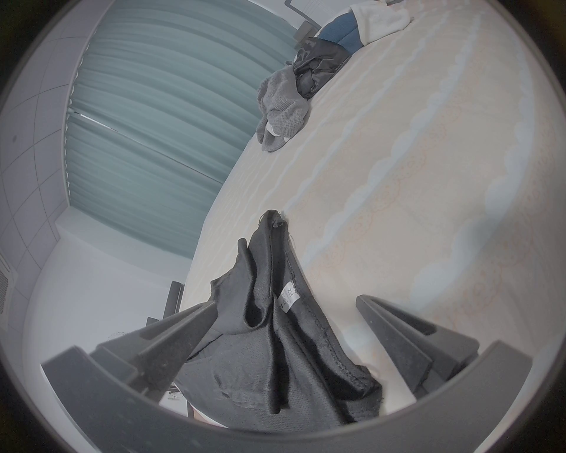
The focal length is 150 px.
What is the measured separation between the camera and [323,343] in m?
0.082

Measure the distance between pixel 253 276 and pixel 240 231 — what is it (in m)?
0.178

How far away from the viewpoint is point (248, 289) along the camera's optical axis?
14.6 cm

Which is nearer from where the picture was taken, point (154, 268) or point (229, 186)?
point (229, 186)

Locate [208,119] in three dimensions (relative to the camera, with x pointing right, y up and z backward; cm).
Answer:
(-69.8, 101.6, -116.6)

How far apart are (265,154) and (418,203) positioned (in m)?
0.408

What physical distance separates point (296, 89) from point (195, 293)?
2.385 feet

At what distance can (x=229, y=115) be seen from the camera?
1183mm

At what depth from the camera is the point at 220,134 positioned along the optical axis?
128.6 cm

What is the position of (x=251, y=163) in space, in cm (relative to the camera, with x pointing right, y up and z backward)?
(-11.4, 23.3, -53.0)

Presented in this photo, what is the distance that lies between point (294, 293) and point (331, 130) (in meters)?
0.198

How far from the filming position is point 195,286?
1.832 ft

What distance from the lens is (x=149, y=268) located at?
1831 millimetres

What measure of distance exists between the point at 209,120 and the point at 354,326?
5.567 feet

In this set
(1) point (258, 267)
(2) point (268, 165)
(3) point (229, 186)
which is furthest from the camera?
(3) point (229, 186)

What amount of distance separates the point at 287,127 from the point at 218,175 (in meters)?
1.532

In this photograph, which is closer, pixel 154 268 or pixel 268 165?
pixel 268 165

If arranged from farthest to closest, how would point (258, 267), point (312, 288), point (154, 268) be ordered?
point (154, 268) → point (258, 267) → point (312, 288)

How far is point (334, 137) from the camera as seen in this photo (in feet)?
0.539

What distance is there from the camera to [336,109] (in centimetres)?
18.5

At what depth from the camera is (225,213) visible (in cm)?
54.4

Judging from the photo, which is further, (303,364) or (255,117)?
(255,117)

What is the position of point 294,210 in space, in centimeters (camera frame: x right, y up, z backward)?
(1.4, 1.9, -17.6)
